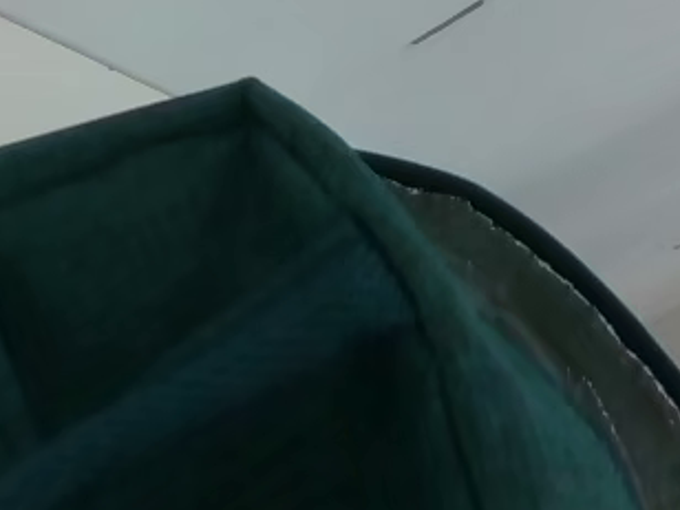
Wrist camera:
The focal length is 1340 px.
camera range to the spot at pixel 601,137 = 99 cm
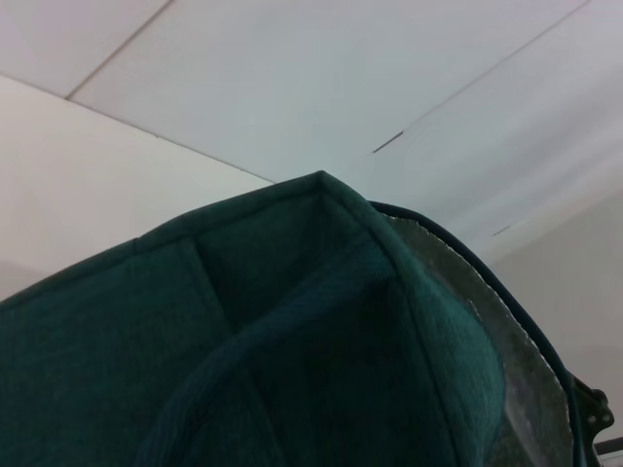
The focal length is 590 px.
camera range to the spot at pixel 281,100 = 55 cm
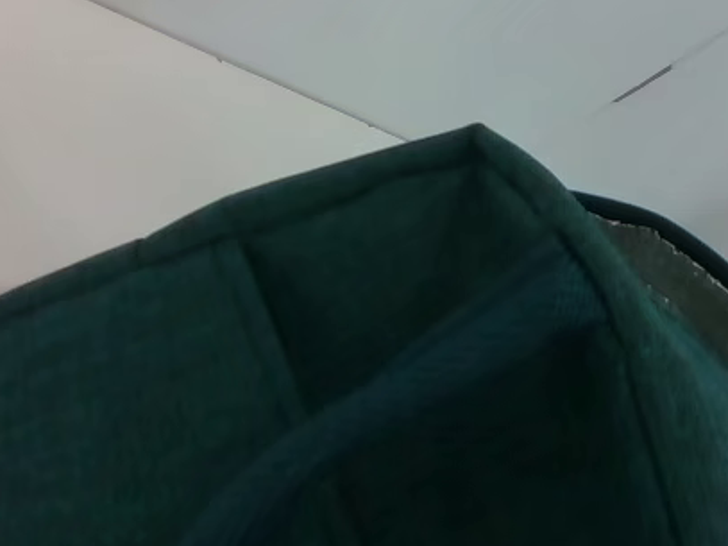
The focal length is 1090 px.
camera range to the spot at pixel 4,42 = 42 cm
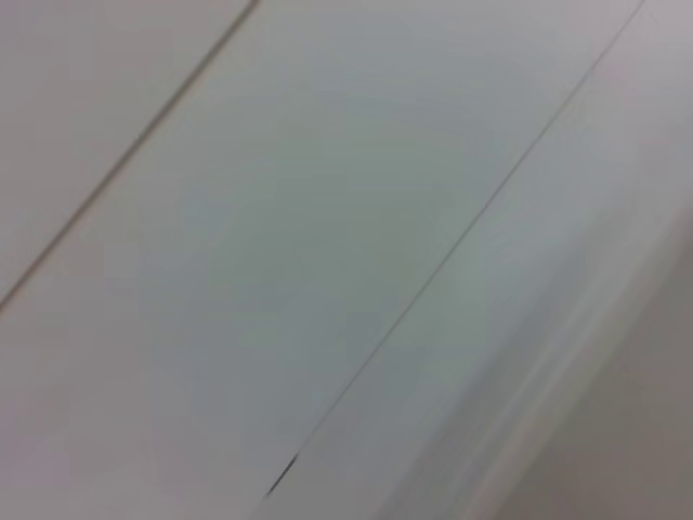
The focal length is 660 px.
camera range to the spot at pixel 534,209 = 74 cm
